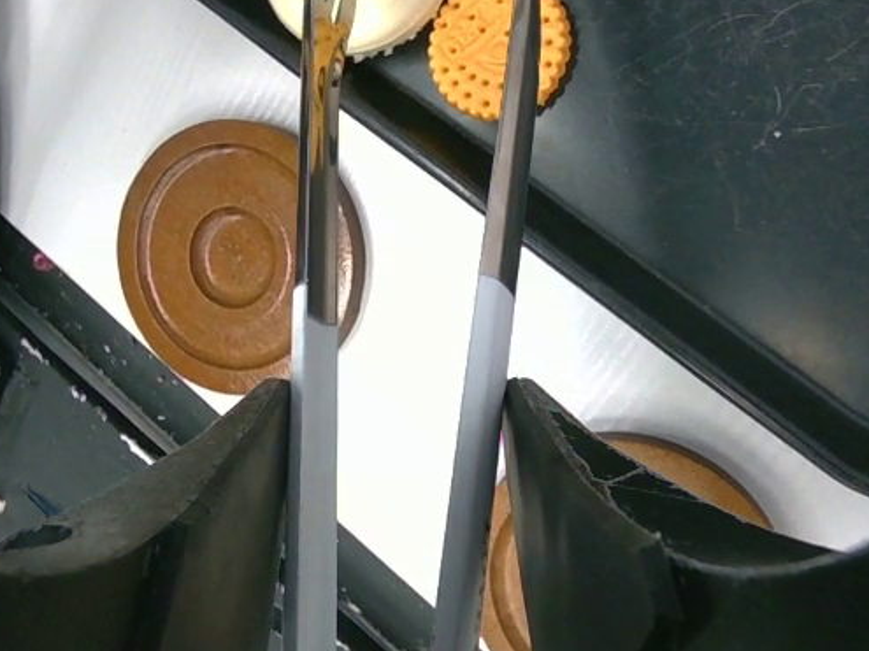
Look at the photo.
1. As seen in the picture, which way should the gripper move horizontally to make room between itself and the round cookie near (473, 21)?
Left.
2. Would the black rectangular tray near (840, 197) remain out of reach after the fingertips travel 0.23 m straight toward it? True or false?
False.
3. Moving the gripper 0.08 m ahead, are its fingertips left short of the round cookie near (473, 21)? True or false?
True.
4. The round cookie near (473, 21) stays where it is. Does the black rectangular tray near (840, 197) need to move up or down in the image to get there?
Up.
